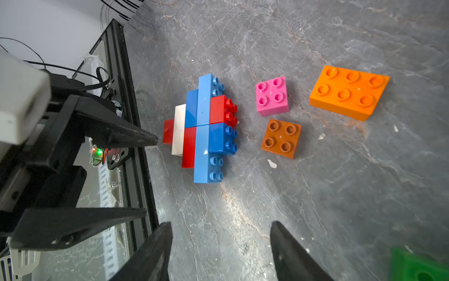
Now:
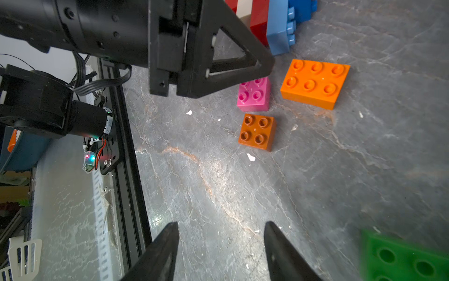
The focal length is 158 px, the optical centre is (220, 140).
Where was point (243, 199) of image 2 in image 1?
[263, 206]
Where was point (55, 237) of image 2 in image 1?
hidden
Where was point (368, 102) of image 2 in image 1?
[404, 116]
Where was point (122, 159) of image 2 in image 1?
[131, 156]
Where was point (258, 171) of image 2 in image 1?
[279, 179]
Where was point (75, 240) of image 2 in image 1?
hidden
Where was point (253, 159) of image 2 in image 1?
[275, 165]
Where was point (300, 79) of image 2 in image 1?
[333, 87]
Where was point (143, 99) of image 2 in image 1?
[154, 95]
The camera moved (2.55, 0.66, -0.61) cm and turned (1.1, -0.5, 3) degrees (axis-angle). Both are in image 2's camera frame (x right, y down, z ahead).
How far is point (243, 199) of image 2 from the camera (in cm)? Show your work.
In image 1: (263, 206)
Lens distortion: small
Corrected for the turn = (263, 206) rotated by (-1.1, 0.5, -3) degrees = (268, 207)
Disparity in x = 268 − 243 = 25 px
Pixels from centre = 268 − 220 = 48 px
Depth = (focal length × move right − pixels from centre × move ahead) / disparity = (158 × 2.55 − 48 × (-0.61)) / 25 = (402.9 − (-29.28)) / 25 = 432.18 / 25 = 17.3 cm
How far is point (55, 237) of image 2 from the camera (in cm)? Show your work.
In image 1: hidden, so can't triangulate
Depth by eye ≈ 39.0 cm
